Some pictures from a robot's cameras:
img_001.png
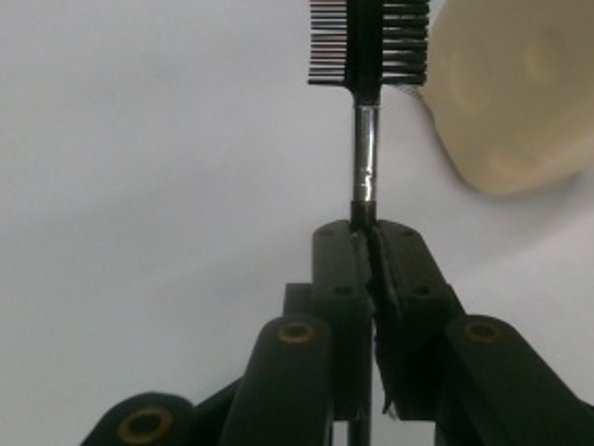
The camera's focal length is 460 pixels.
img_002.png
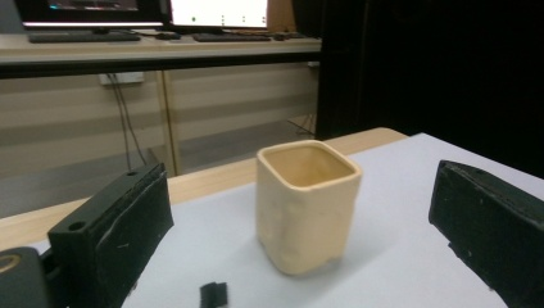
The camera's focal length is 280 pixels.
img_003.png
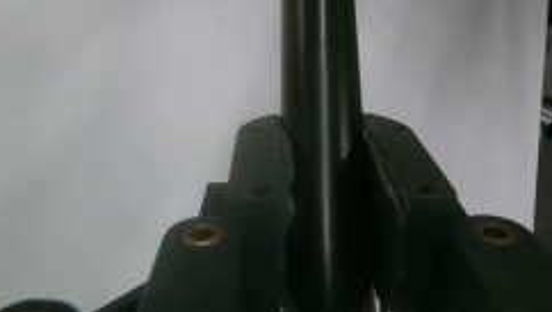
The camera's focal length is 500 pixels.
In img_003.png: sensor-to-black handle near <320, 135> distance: 10.2 cm
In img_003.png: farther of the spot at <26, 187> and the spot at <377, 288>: the spot at <26, 187>
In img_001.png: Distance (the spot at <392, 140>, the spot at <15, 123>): 15.9 cm
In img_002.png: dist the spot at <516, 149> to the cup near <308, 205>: 106.6 cm
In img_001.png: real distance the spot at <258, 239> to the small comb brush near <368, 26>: 11.4 cm
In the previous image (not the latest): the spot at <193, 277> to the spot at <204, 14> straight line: 169.9 cm
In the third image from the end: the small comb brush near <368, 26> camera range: 8.5 cm
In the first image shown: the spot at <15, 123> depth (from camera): 19.1 cm
